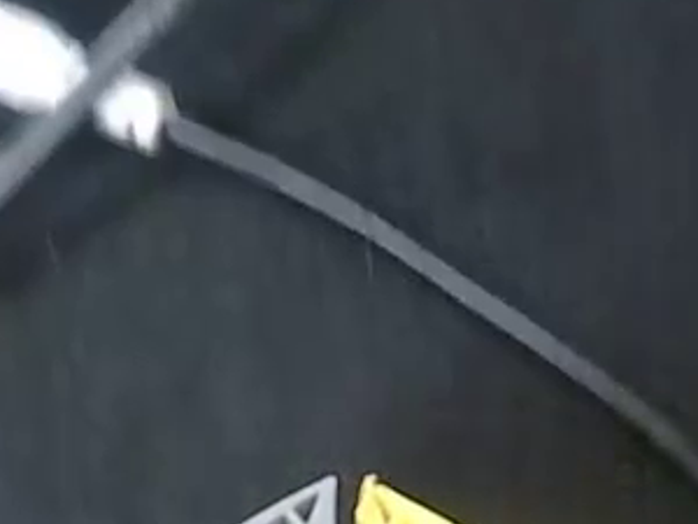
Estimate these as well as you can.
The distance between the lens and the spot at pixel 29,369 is 6in.
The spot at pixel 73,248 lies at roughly 6in from the camera.
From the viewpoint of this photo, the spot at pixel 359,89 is 6in away.
